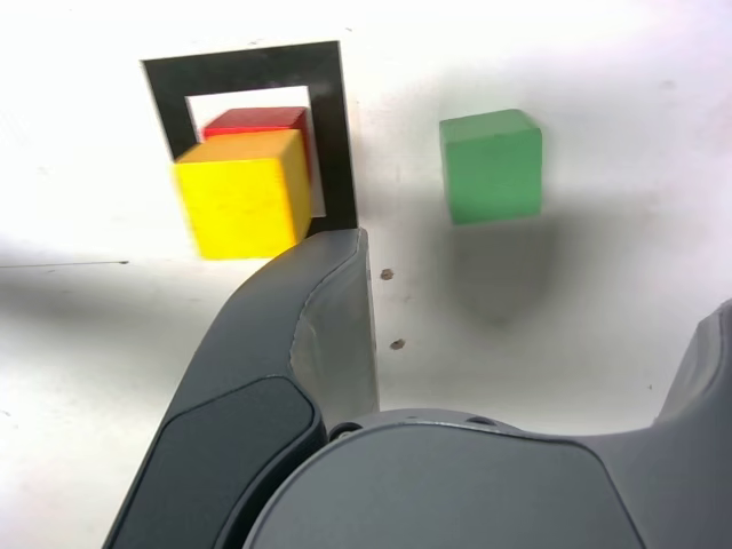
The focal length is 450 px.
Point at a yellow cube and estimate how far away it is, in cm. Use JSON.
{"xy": [244, 191], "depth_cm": 16.3}
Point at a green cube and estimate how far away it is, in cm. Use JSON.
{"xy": [493, 167], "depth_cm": 19.5}
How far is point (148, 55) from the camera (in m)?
0.214
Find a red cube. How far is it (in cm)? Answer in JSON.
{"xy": [259, 118], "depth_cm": 20.5}
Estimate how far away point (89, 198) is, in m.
0.256
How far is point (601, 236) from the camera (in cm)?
25.1
